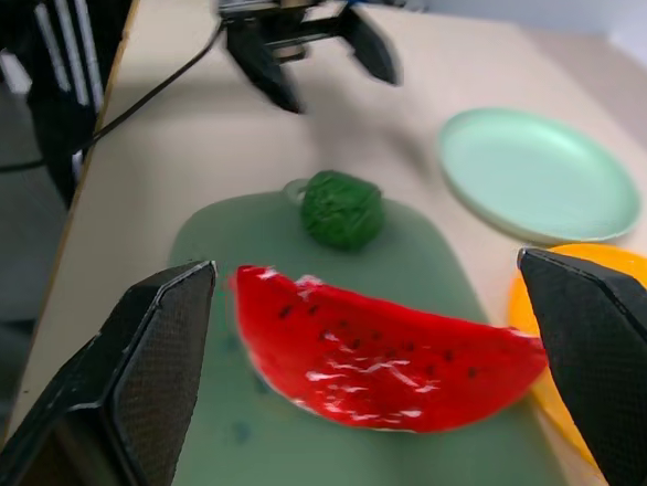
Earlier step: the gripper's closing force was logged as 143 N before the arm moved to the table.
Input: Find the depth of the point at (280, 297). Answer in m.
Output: 0.191
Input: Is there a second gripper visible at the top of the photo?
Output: Yes, another dark gripper can be seen at the top.
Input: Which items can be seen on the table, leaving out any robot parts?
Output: A toy watermelon slice, a small round green object, a cutting board and two dishes.
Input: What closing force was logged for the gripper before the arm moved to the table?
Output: 143 N
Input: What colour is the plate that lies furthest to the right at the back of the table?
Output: The plate is a pale mint green.
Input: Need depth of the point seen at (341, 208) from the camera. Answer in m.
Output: 0.287
